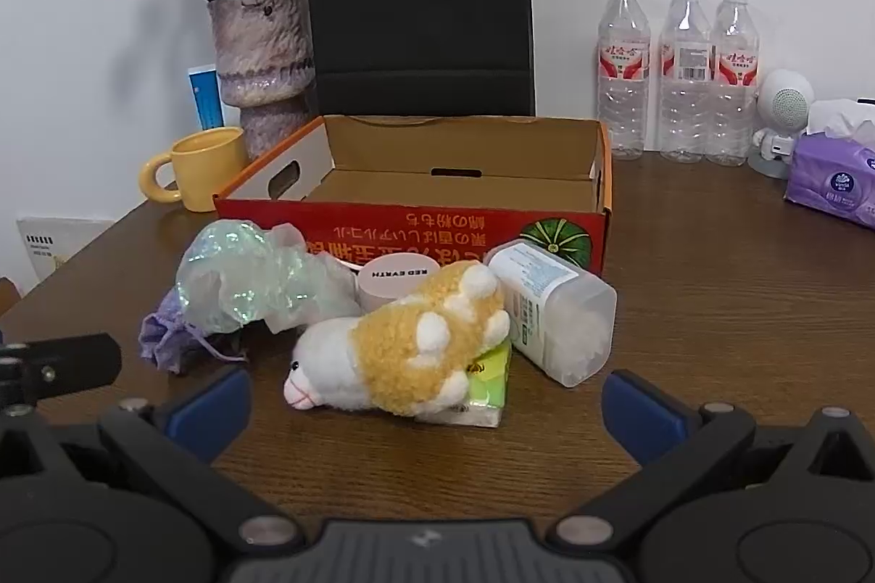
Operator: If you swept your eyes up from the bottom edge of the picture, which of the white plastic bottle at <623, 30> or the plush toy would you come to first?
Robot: The plush toy
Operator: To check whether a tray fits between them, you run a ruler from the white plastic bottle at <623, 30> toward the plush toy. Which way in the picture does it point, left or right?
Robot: Left
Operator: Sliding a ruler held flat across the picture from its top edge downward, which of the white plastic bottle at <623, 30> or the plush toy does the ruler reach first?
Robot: The white plastic bottle
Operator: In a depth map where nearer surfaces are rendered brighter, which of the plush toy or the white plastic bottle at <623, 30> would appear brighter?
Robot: The plush toy
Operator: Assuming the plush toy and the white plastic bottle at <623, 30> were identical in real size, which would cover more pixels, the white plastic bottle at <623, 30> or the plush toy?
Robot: The plush toy
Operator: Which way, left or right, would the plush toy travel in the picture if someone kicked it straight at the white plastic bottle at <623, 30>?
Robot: Right
